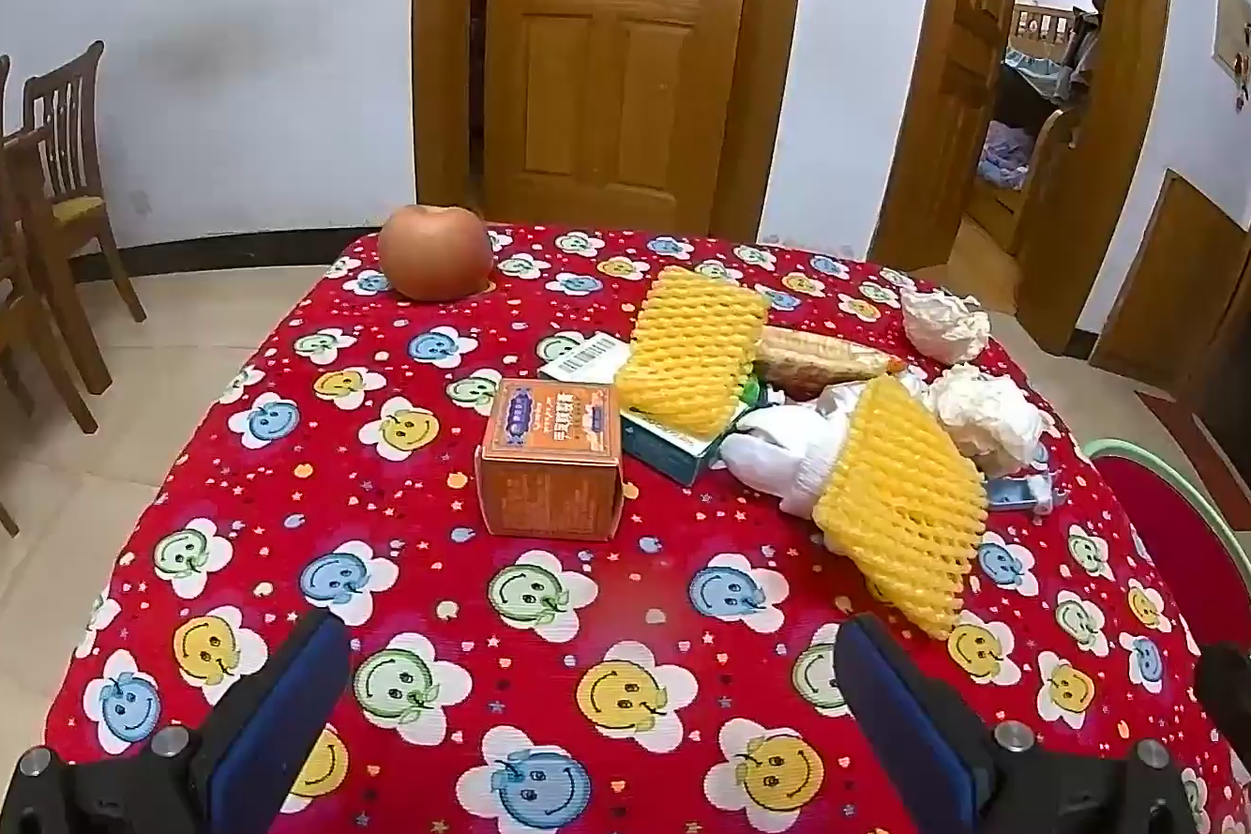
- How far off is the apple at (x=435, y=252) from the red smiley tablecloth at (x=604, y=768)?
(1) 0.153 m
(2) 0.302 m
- 2
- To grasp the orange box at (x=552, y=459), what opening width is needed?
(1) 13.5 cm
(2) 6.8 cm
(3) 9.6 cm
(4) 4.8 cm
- 4
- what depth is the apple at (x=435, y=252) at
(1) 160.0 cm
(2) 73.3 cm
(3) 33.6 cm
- 3
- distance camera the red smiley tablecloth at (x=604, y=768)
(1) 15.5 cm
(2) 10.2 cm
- 1
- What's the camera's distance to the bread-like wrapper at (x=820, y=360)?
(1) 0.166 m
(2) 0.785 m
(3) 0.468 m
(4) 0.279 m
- 4
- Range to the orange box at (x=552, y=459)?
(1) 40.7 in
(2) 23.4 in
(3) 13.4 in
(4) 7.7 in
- 4
